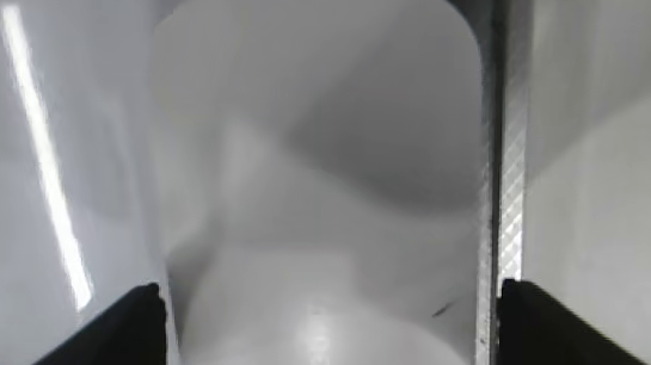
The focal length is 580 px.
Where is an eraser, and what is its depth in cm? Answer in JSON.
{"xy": [320, 172], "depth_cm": 10.6}
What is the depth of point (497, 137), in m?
0.130
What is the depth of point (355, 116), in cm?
10.3
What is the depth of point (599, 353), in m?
0.087
